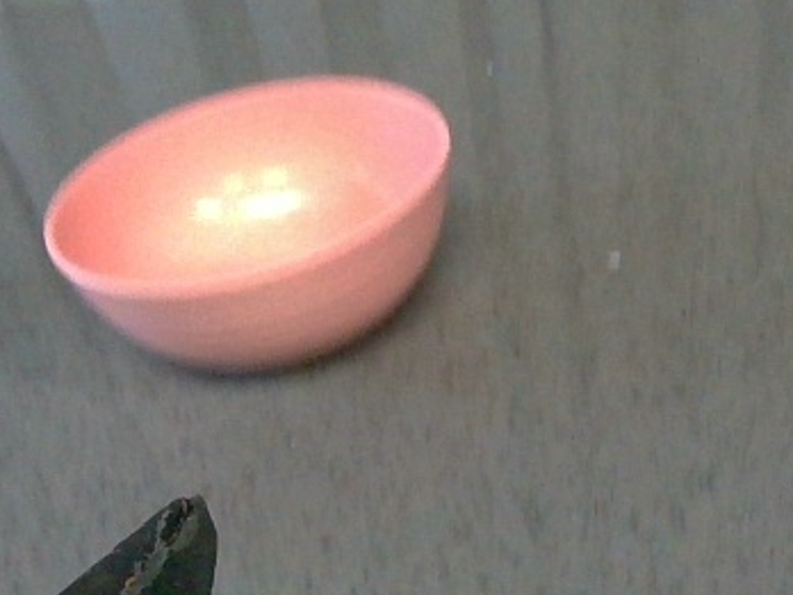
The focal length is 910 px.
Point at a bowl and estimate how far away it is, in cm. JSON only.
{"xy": [249, 217], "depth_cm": 36.7}
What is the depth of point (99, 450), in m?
0.288
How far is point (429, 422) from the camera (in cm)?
27.8
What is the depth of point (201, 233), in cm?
35.7
